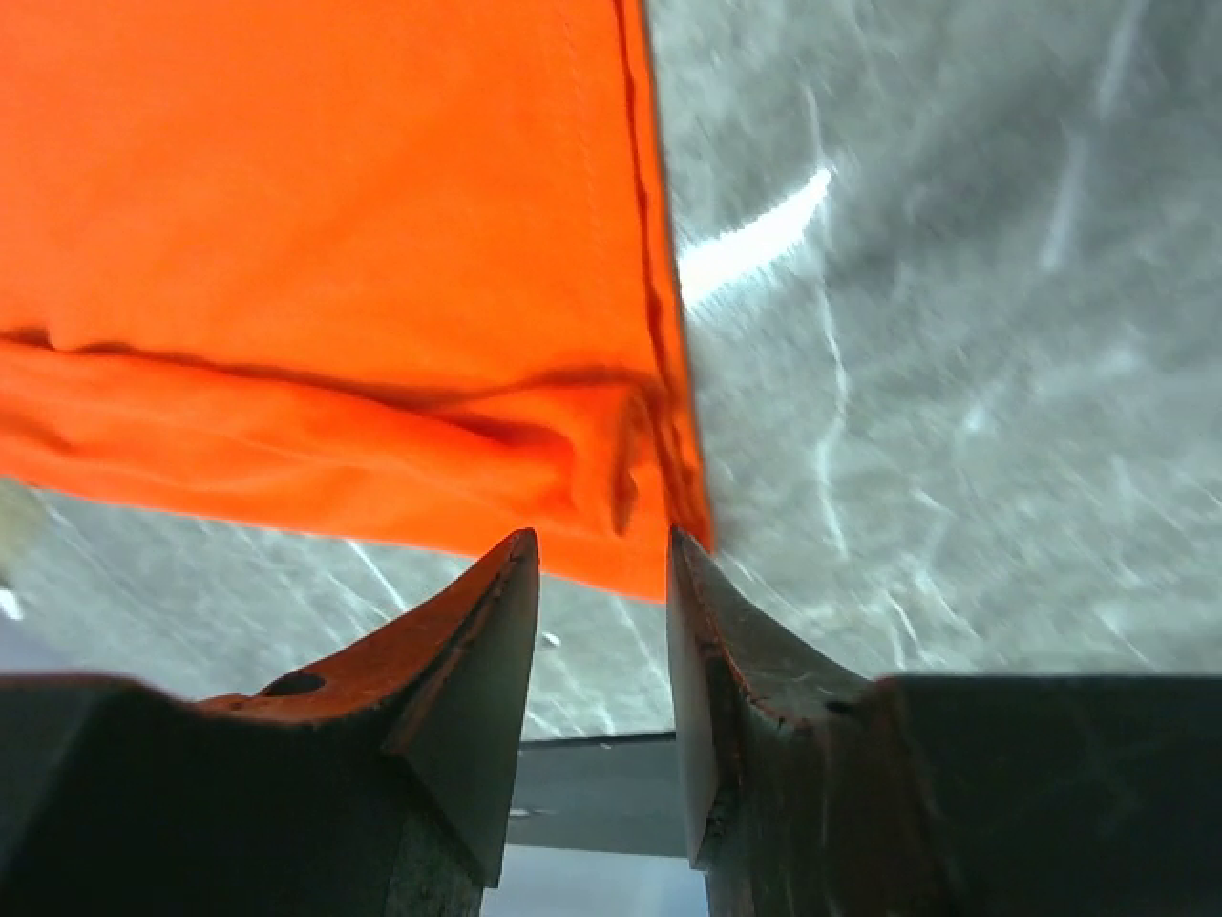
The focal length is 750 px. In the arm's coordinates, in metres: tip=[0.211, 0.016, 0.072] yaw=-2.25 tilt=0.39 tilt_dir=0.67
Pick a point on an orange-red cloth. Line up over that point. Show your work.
Orange-red cloth: at (337, 277)
Where the gripper would land: (700, 361)
Offset right in the image: about -0.109 m
Offset up in the image: about 0.002 m
Image right, in the arm's axes = (cos(yaw), sin(yaw)) = (cos(-2.25), sin(-2.25)) = (-0.628, -0.778)
Image up, in the arm's axes = (-sin(yaw), cos(yaw)) = (0.778, -0.628)
Move = offset right * image right + offset up * image up = -0.109 * (-0.628, -0.778) + 0.002 * (0.778, -0.628) = (0.070, 0.084) m
New position = tip + move = (0.211, 0.016) + (0.070, 0.084) = (0.281, 0.100) m
Length of the move = sqrt(0.070^2 + 0.084^2) = 0.109 m
Already lined up (within 0.02 m)? 0.109 >= 0.02, so no
